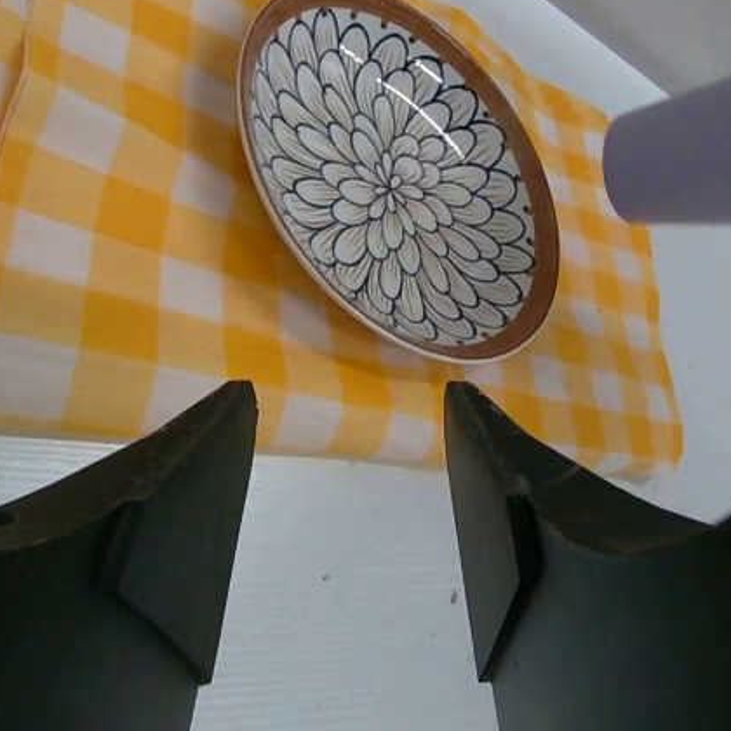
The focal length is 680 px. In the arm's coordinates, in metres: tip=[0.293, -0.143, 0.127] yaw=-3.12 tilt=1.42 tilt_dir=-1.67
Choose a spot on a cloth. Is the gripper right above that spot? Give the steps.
Cloth: at (131, 282)
Going straight down, the gripper lands at: (172, 493)
Error right in the image ≈ -0.025 m
Error up in the image ≈ 0.073 m
Image right, in the arm's axes = (cos(yaw), sin(yaw)) = (cos(-3.12), sin(-3.12)) = (-1.000, -0.022)
Image up, in the arm's axes = (-sin(yaw), cos(yaw)) = (0.022, -1.000)
Move = error right × image right + error up × image up = -0.025 × (-1.000, -0.022) + 0.073 × (0.022, -1.000) = (0.027, -0.072) m
Target = tip + move = (0.293, -0.143) + (0.027, -0.072) = (0.320, -0.215) m
Distance to move = √(0.027² + (-0.072)²) = 0.077 m
Lined up (within 0.02 m)? 0.077 ≥ 0.02, so no
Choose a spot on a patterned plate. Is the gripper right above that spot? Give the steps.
Patterned plate: at (399, 174)
Going straight down, the gripper lands at: (172, 493)
Error right in the image ≈ 0.099 m
Error up in the image ≈ 0.185 m
Image right, in the arm's axes = (cos(yaw), sin(yaw)) = (cos(-3.12), sin(-3.12)) = (-1.000, -0.022)
Image up, in the arm's axes = (-sin(yaw), cos(yaw)) = (0.022, -1.000)
Move = error right × image right + error up × image up = 0.099 × (-1.000, -0.022) + 0.185 × (0.022, -1.000) = (-0.095, -0.187) m
Target = tip + move = (0.293, -0.143) + (-0.095, -0.187) = (0.198, -0.330) m
Distance to move = √((-0.095)² + (-0.187)²) = 0.210 m
Lined up (within 0.02 m)? 0.210 ≥ 0.02, so no
